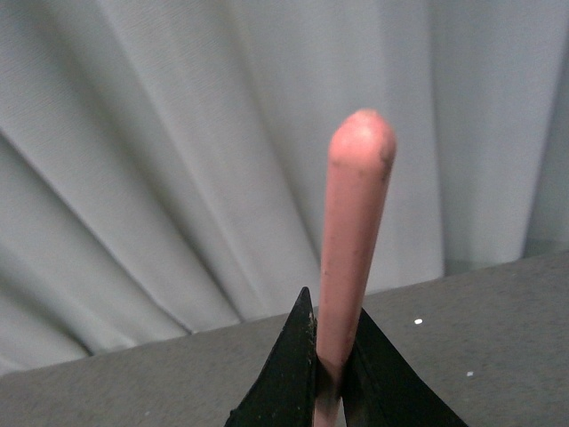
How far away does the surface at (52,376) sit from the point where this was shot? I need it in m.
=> About 0.573 metres.
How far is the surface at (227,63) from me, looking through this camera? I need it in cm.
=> The depth is 28.9 centimetres.
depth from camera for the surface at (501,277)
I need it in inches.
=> Roughly 18.7 inches from the viewpoint.
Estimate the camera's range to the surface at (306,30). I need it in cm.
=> 28.7 centimetres or so.
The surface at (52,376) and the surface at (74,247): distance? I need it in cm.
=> They're about 31.0 centimetres apart.
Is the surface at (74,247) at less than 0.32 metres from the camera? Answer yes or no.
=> no
